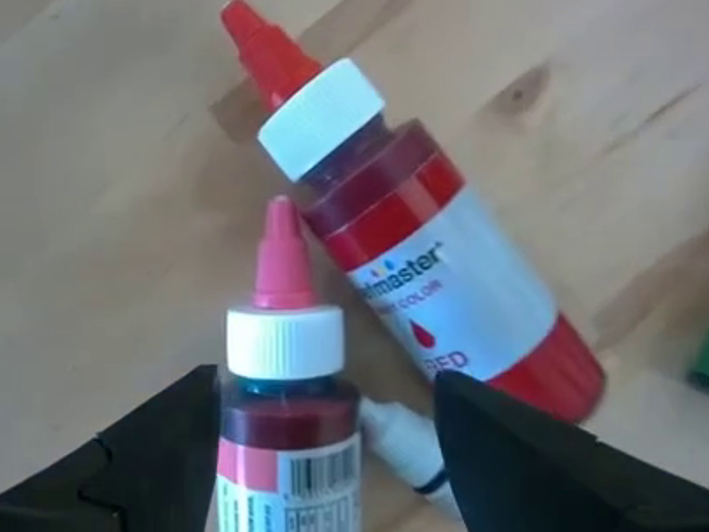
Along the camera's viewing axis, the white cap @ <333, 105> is 117 millimetres out.
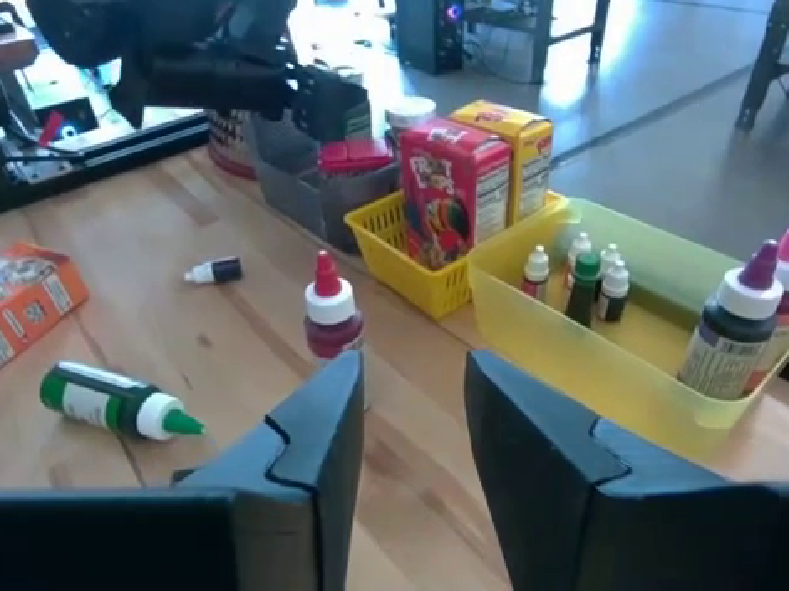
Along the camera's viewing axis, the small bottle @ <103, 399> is 339 millimetres out.
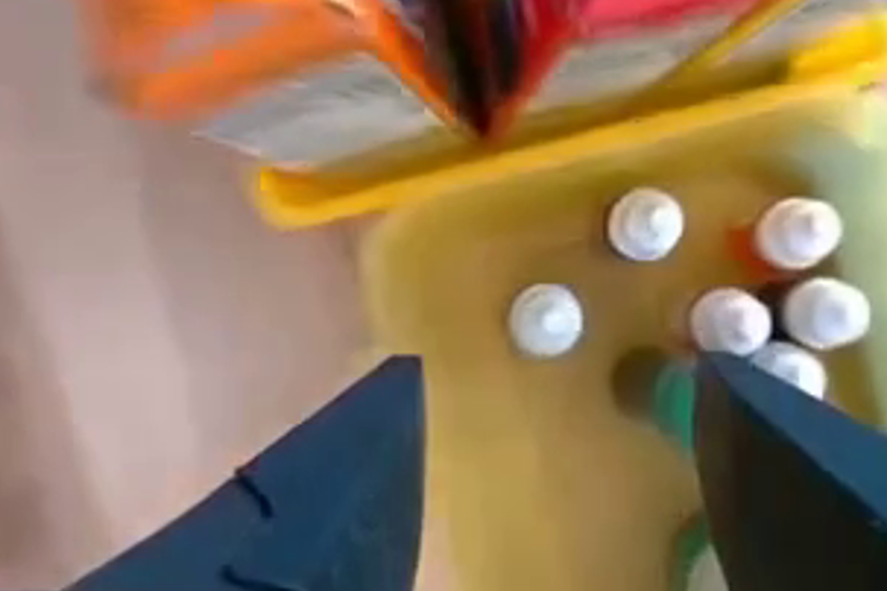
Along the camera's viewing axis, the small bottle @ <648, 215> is 229 millimetres out.
